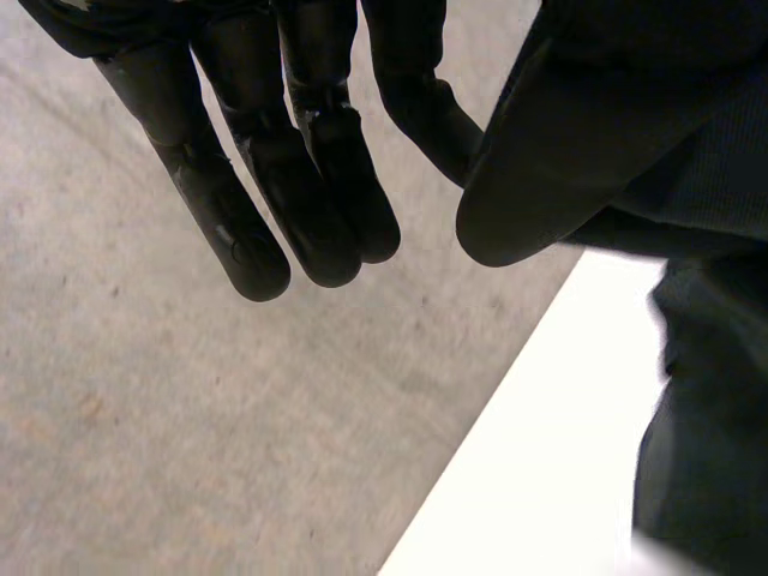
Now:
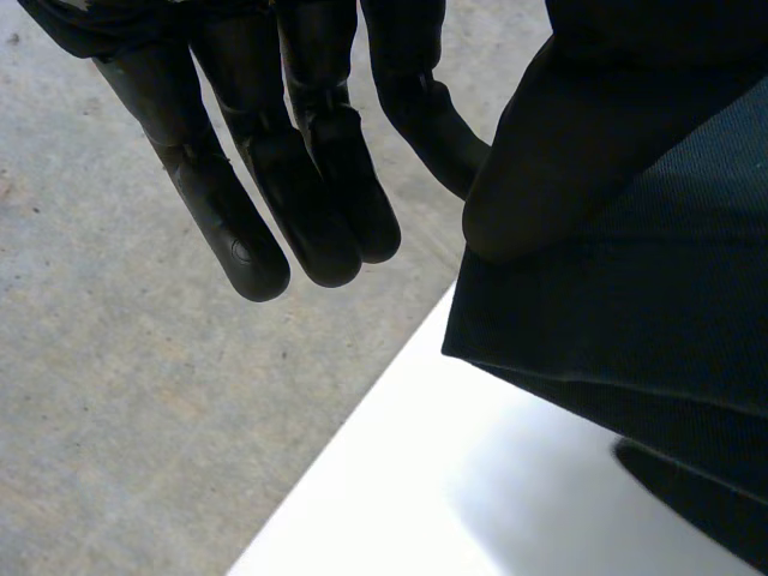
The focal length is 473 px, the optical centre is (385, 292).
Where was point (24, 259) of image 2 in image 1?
[103, 463]
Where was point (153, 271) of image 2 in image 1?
[204, 467]
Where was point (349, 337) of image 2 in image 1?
[365, 514]
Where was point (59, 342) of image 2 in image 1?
[124, 535]
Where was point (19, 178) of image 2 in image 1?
[107, 396]
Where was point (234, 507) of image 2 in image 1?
out of view
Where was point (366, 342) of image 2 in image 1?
[380, 518]
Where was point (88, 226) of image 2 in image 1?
[155, 432]
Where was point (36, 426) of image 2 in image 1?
out of view
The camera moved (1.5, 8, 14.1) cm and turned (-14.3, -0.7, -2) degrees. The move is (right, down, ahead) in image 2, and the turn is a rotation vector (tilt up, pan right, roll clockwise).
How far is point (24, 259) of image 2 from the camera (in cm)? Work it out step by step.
Same point in image 1: (103, 463)
Lens distortion: small
Corrected for the turn = (103, 463) rotated by (14.3, 0.7, 2) degrees = (122, 328)
Parallax in x = 122 - 24 = 98 px
Pixels from centre = 122 - 385 = -263 px
Depth = (focal length * move right - pixels from centre * move ahead) / parallax = (473 * 1.5 - (-263) * 14.1) / 98 = (709.5 - (-3708.3)) / 98 = 4417.8 / 98 = 45.1 cm
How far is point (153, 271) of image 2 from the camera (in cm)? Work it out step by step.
Same point in image 1: (204, 467)
Lens distortion: small
Corrected for the turn = (204, 467) rotated by (14.3, 0.7, 2) degrees = (217, 335)
Parallax in x = 217 - 153 = 64 px
Pixels from centre = 217 - 385 = -168 px
Depth = (focal length * move right - pixels from centre * move ahead) / parallax = (473 * 1.5 - (-168) * 14.1) / 64 = (709.5 - (-2368.8)) / 64 = 3078.3 / 64 = 48.1 cm
